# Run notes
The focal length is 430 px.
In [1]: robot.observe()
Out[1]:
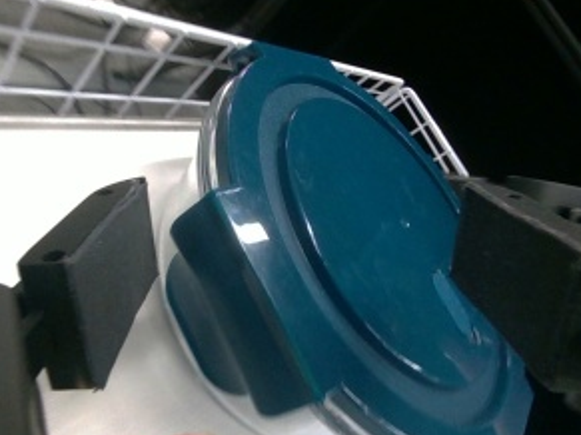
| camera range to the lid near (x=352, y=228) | 0.132 m |
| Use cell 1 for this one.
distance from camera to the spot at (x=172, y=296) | 0.106 m |
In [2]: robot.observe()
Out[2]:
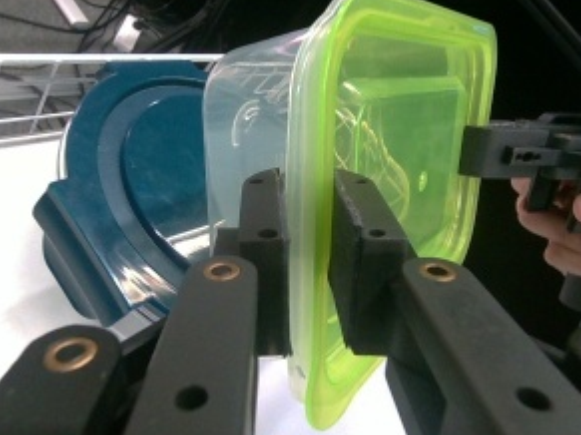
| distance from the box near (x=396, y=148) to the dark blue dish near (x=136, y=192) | 0.111 m |
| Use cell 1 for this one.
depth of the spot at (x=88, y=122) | 0.168 m |
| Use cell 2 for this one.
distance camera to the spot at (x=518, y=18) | 1.132 m |
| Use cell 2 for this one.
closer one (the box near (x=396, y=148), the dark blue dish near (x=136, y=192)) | the dark blue dish |
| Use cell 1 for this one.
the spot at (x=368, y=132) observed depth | 0.180 m |
